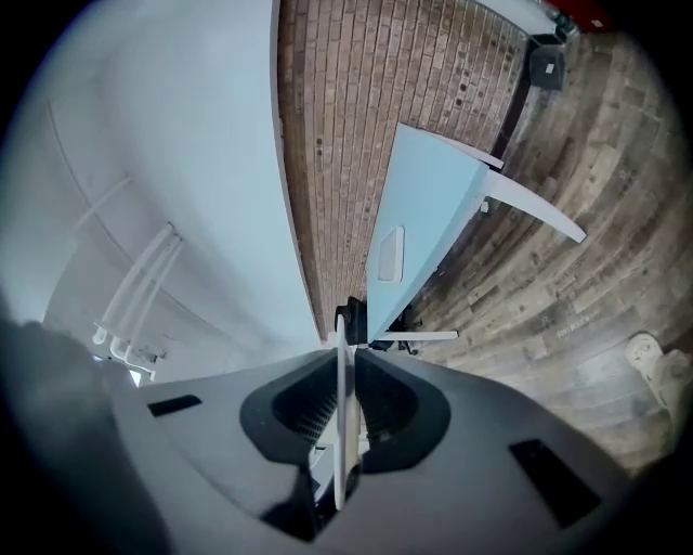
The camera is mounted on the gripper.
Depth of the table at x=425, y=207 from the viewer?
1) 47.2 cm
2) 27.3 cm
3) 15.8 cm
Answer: 1)
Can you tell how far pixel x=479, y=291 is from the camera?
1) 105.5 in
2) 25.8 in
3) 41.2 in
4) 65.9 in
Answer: 3)
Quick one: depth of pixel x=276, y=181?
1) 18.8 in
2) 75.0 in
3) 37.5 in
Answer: 3)
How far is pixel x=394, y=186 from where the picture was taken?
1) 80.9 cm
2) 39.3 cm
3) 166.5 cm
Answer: 1)
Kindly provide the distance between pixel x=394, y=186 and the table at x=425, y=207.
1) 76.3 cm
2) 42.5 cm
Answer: 2)
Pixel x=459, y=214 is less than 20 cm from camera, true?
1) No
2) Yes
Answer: 1)
